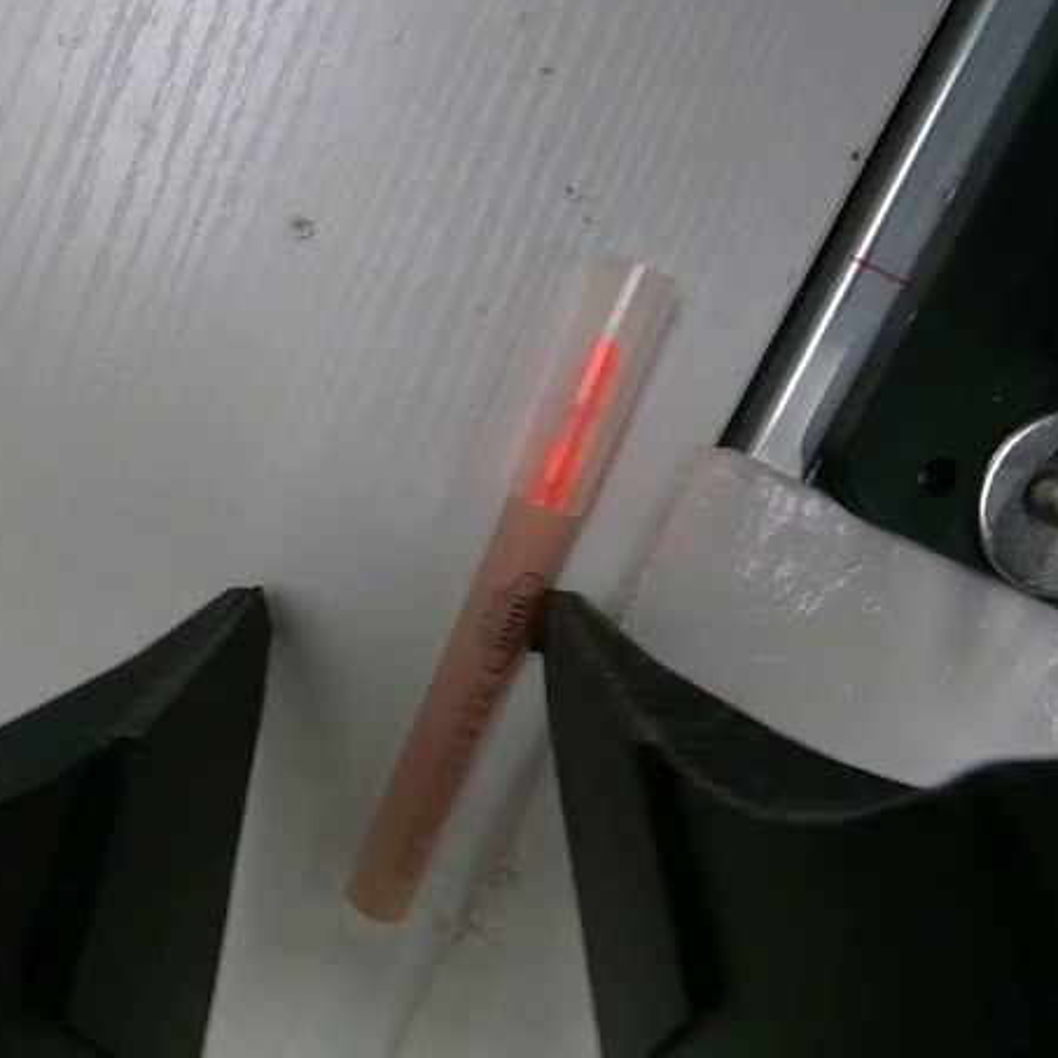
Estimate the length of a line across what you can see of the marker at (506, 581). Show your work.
Actual span: about 11.6 cm
Edges: (363, 912), (643, 267)
Apparent span = sqrt((643 - 363)^2 + (912 - 267)^2) = 703 px
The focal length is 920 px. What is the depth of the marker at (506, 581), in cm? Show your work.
Depth = focal length * actual span / apparent span = 920 * 11.6 / 703 = 15.2 cm
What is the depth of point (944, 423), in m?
0.134
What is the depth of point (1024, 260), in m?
0.129
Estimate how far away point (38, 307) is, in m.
0.141
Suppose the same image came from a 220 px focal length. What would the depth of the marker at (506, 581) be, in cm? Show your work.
Depth = focal length * actual span / apparent span = 220 * 11.6 / 703 = 3.6 cm
